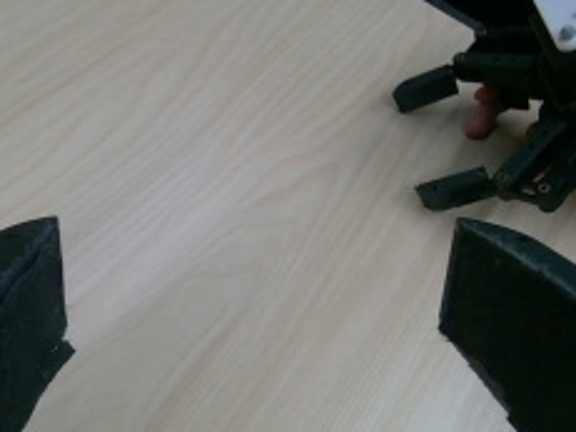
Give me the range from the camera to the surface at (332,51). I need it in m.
Around 0.421 metres.
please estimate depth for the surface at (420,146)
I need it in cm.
Estimated at 39.1 centimetres.
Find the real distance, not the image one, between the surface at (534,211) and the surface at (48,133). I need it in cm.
That's roughly 31.7 centimetres.
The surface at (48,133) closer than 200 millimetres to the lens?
No.
